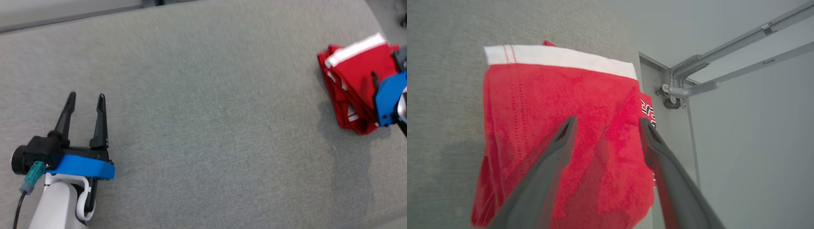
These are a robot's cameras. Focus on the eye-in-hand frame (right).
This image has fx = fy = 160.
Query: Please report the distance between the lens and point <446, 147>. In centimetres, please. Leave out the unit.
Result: 11.2
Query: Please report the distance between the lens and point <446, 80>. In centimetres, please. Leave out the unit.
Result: 12.0
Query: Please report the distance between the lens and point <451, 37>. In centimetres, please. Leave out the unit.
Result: 12.8
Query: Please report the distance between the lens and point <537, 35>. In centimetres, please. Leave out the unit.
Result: 17.5
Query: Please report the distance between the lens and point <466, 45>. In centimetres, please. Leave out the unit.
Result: 13.3
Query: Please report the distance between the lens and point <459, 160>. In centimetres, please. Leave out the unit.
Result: 11.4
